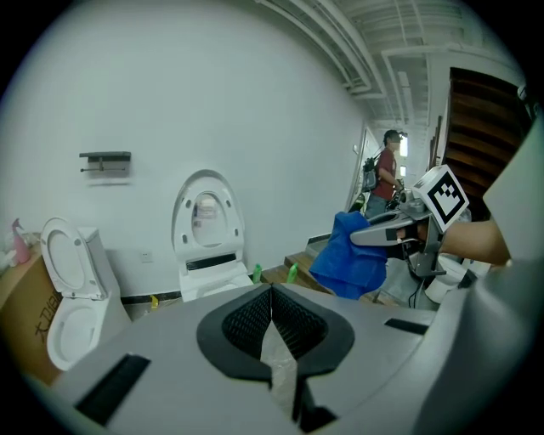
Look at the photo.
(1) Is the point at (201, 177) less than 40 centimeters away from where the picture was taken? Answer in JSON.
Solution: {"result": false}
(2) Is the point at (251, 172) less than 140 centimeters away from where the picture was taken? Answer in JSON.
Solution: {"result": true}
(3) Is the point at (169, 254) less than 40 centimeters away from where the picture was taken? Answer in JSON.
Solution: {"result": false}
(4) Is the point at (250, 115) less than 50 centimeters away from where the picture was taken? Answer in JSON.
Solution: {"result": false}
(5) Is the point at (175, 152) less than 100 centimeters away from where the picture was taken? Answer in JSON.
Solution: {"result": true}
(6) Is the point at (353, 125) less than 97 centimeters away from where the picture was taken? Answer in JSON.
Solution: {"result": false}
